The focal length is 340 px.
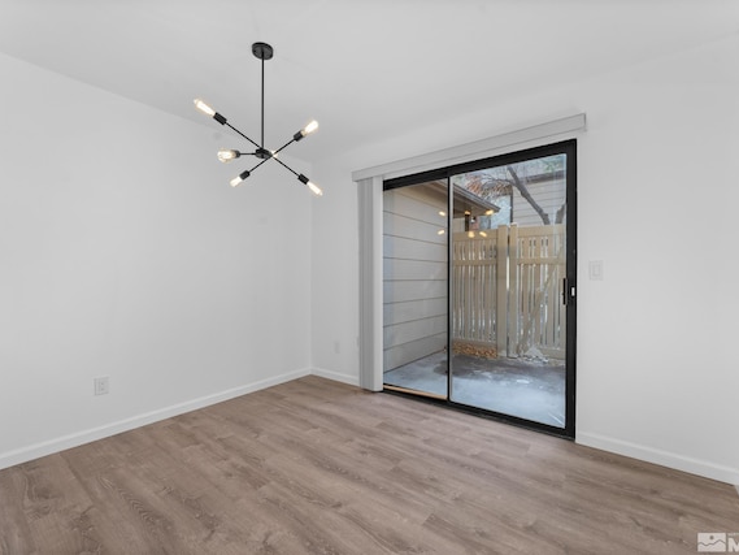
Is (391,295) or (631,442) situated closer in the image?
(631,442)

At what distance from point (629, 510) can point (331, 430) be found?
6.14 feet

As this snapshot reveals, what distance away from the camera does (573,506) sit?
1.84 meters

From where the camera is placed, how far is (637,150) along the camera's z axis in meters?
2.35

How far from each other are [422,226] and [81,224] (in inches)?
116

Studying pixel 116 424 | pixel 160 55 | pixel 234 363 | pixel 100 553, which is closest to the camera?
pixel 100 553

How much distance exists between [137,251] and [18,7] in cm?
157

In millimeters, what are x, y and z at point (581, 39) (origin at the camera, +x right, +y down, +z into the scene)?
(1283, -1442, 2125)

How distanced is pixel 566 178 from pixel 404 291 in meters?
1.89

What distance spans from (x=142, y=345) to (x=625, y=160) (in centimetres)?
389

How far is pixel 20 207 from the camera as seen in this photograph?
2.23 m

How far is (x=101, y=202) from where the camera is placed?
2.58 meters

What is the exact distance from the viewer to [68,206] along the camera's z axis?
95.3 inches

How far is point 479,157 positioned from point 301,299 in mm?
2511

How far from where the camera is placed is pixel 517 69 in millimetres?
2431

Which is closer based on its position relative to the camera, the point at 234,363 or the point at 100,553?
the point at 100,553

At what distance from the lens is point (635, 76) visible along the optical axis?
235 centimetres

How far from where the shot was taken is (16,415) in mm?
2191

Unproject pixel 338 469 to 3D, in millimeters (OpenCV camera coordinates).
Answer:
(-198, 1212, 2167)

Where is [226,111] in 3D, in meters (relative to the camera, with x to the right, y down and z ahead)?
(-1.22, -1.42, 2.92)

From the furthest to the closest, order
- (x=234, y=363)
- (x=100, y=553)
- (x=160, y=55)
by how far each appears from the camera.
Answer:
(x=234, y=363) → (x=160, y=55) → (x=100, y=553)

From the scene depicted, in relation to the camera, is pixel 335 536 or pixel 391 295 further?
pixel 391 295

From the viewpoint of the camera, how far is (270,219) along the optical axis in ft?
12.5
